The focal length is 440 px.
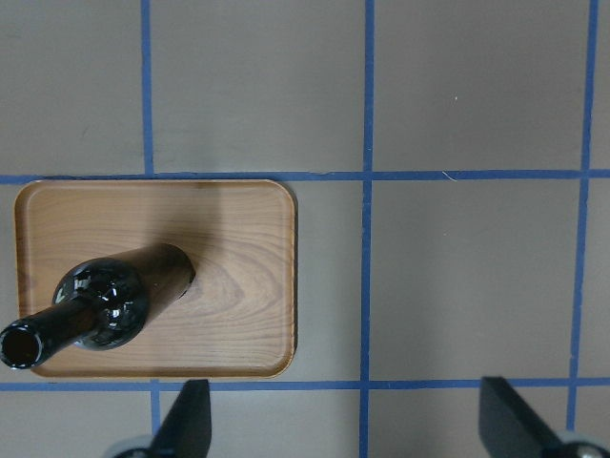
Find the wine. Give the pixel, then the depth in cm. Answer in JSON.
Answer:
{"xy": [100, 302], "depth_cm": 32.2}

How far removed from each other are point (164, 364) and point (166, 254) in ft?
0.476

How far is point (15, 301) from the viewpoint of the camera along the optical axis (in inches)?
19.81

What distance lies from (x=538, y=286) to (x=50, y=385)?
1.879 feet

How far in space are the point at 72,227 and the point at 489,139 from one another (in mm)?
475

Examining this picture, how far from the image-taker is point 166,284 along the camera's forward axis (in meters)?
0.402

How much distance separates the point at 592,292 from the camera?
0.504 m

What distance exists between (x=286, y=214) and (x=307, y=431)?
0.839 ft

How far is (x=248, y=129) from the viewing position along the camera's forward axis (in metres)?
0.489

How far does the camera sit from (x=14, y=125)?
1.602ft

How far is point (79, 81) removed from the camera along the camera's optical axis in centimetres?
48.5

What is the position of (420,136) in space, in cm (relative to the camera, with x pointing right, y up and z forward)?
(12.5, 10.4, 49.0)

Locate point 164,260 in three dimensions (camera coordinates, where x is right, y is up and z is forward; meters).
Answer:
(-0.140, -0.030, 0.431)

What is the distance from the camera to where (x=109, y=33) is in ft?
1.576

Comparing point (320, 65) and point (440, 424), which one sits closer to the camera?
point (320, 65)

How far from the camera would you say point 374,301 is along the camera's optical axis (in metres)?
0.505
